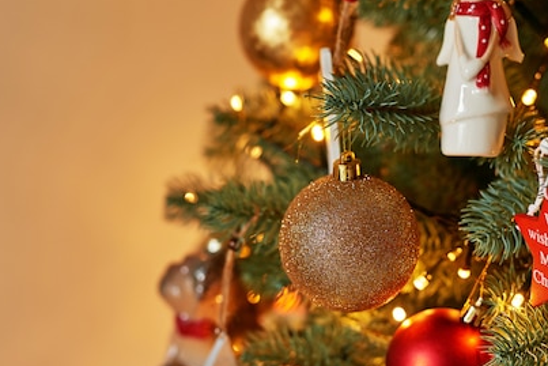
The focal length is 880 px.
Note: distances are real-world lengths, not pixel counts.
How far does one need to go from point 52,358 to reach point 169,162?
1.08 ft

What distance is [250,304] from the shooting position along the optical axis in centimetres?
83

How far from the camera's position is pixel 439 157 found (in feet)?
2.43

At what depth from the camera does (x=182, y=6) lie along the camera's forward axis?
1.29m

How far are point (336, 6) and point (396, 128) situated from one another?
254mm

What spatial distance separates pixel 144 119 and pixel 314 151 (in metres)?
0.52

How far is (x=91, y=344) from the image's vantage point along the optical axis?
1.28m

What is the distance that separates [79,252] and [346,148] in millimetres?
685

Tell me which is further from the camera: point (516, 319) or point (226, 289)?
point (226, 289)

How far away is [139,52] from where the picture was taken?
4.15ft

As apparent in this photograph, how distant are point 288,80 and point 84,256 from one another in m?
0.56

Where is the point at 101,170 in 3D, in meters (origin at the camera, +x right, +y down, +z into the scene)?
(-0.25, -0.02, 1.25)

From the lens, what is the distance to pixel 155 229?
1.31 meters

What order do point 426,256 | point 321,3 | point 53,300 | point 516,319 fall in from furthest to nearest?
1. point 53,300
2. point 321,3
3. point 426,256
4. point 516,319

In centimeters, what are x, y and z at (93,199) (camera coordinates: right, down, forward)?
(-26, 2, 125)

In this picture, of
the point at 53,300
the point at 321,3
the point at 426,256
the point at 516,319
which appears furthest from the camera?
the point at 53,300

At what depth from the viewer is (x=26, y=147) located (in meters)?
1.19

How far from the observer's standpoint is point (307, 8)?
78 centimetres

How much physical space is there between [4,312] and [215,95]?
17.3 inches

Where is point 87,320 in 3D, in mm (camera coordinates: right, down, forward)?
(-271, 200, 1273)

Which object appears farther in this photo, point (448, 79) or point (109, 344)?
point (109, 344)

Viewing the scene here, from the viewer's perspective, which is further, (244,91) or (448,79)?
(244,91)

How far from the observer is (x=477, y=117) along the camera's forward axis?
53cm
